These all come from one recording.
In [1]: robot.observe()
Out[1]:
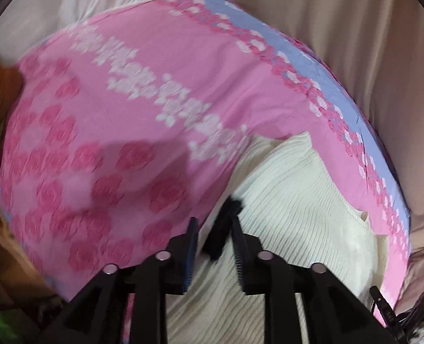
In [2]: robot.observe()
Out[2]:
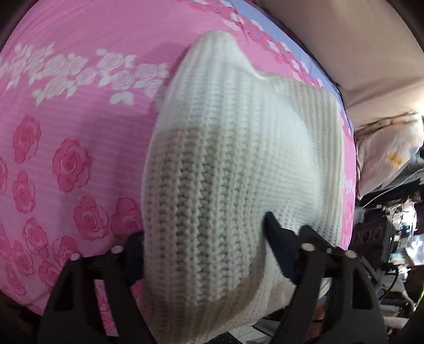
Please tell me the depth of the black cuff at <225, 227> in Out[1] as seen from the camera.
13.2cm
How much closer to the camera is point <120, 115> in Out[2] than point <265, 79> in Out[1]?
15.4cm
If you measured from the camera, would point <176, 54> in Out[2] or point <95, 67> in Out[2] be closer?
point <95, 67> in Out[2]
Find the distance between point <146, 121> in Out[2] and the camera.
12.4cm
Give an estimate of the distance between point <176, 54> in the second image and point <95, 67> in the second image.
8.9cm
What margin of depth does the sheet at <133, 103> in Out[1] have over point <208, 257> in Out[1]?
4.9cm
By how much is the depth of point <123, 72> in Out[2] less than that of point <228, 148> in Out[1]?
8.4cm
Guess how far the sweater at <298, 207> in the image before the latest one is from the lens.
17.2cm
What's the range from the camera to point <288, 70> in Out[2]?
27.9cm
